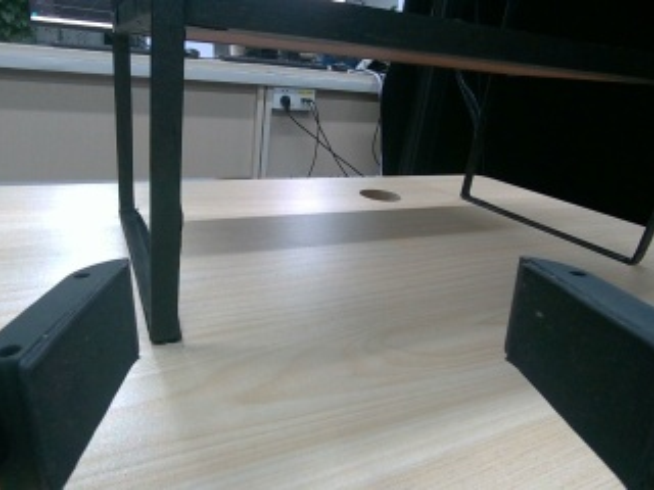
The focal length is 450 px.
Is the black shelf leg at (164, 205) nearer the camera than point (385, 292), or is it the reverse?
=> black shelf leg at (164, 205)
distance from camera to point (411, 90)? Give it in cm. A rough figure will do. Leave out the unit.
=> 145
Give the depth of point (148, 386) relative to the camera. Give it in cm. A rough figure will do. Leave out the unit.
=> 21
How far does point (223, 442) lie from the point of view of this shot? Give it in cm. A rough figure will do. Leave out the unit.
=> 18
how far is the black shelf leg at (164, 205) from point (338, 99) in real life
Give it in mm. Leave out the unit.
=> 1577
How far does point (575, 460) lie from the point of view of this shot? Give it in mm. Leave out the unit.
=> 206
